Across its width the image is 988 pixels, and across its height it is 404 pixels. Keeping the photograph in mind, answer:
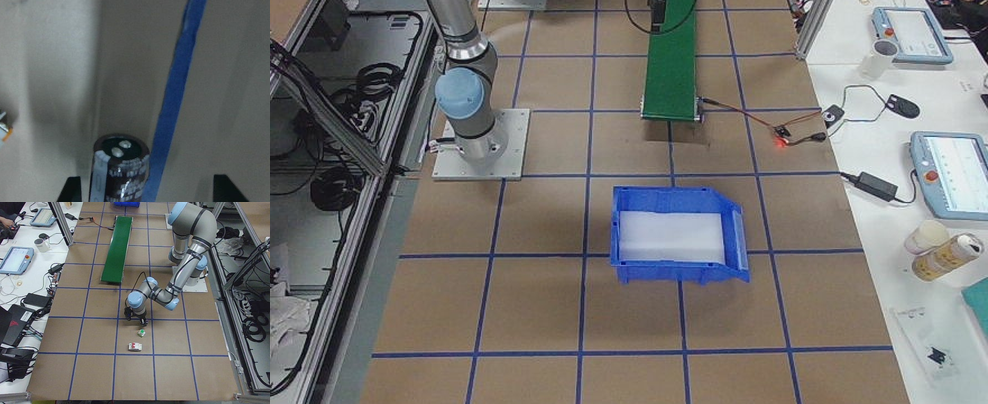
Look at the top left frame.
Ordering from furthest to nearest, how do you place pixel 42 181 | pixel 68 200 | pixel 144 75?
pixel 42 181 > pixel 144 75 > pixel 68 200

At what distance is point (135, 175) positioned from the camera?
0.13m

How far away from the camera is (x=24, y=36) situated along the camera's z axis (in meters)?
0.13

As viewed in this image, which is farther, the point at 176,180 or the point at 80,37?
the point at 176,180

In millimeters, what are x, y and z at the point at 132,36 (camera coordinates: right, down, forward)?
(-1, -34, 134)

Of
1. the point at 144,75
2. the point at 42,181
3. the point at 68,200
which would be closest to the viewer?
the point at 68,200

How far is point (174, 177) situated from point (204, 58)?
8.2 centimetres

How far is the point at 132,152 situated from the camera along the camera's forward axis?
13.8cm

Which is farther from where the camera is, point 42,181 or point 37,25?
point 42,181

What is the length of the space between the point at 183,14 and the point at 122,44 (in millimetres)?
35

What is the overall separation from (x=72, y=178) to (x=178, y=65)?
0.09 meters

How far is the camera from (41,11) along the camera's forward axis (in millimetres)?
127

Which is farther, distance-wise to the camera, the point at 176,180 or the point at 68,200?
the point at 176,180

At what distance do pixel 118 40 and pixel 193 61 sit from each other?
0.140ft

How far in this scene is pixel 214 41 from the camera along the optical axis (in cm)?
13.7

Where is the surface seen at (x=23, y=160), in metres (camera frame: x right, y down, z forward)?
(-0.071, 0.038, 0.162)

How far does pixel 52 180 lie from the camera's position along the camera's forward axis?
169 mm

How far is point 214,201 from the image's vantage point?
145mm

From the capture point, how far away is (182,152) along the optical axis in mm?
164

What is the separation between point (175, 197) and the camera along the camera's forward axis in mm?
178

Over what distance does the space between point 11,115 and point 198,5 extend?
0.12m

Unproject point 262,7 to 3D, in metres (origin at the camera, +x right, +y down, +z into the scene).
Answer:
(0.066, -0.048, 0.131)

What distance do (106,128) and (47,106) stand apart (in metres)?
0.04
